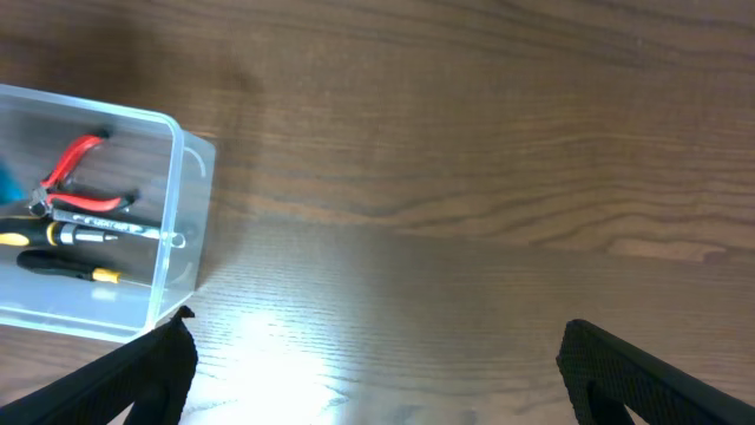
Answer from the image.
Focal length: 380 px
1. Forward gap along the gripper's axis between gripper tips and the container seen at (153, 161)?
A. 30.7 centimeters
B. 14.5 centimeters
A
2. Relative to where the hand is now, is the yellow-and-black screwdriver handle seen at (25, 230) left or right?
A. right
B. left
B
3. distance camera the black-handled screwdriver seen at (40, 261)
A. 37.8 centimeters
B. 67.4 centimeters
A
4. How much further along its pointing direction must the tool tip go to reach the level of the yellow-and-black screwdriver handle seen at (25, 230)?
A. 13.0 centimeters
B. 6.6 centimeters
C. 25.9 centimeters
C
5. How far apart sideways are the gripper tips and the container, and in what direction?
A. left: 23.1 centimeters
B. right: 23.1 centimeters
A
